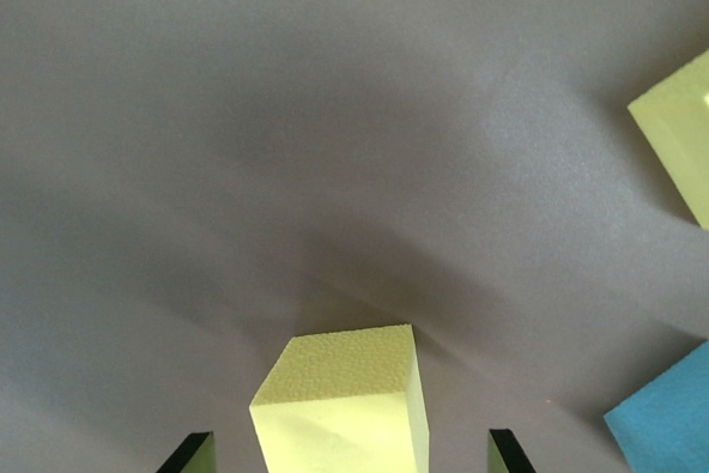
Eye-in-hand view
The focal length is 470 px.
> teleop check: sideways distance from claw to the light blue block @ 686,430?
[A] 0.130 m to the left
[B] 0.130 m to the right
B
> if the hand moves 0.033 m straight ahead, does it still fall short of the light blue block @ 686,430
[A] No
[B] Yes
A
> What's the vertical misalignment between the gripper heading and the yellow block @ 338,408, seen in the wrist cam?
0.007 m up.
